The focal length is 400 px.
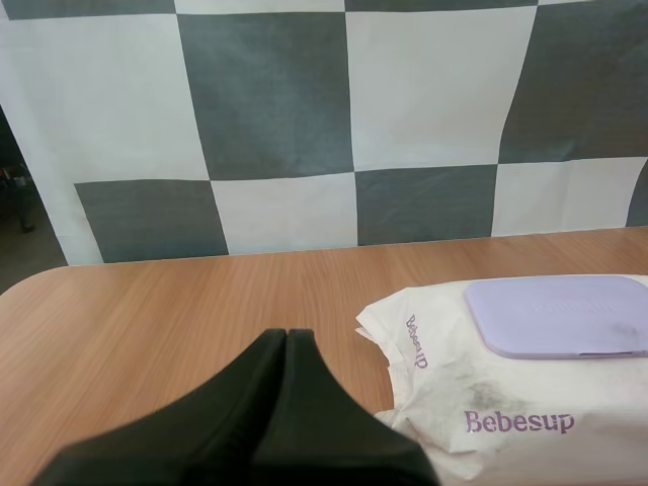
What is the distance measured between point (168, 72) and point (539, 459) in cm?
40.8

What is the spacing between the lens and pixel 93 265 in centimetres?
46.3

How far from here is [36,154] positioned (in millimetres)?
413

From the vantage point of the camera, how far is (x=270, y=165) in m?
0.412

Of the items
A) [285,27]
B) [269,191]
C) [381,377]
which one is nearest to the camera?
[381,377]

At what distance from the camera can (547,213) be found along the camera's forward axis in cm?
44.1

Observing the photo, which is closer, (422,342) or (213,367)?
(422,342)

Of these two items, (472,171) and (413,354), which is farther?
(472,171)

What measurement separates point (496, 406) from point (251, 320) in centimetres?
22.5

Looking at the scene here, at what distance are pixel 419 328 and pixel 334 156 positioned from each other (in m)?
0.225

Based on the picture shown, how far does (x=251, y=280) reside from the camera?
412mm

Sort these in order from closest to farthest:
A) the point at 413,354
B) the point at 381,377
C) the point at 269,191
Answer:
the point at 413,354 → the point at 381,377 → the point at 269,191

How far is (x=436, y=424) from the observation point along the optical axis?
199 millimetres

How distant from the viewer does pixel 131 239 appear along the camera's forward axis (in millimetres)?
459

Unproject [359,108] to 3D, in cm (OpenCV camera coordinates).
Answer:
(2.8, -13.1, 38.7)

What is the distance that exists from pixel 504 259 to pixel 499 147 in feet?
0.385

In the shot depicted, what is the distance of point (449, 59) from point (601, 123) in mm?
170

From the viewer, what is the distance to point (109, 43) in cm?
35.7

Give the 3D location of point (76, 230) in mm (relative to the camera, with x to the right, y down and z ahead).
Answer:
(-298, -14, 456)

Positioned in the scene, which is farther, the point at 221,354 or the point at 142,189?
the point at 142,189

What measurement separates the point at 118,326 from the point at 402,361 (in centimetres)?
26.5

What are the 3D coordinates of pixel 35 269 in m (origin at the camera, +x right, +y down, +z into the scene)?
(-1.510, 0.141, 1.993)

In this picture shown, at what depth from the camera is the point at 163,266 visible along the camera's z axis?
1.477 ft
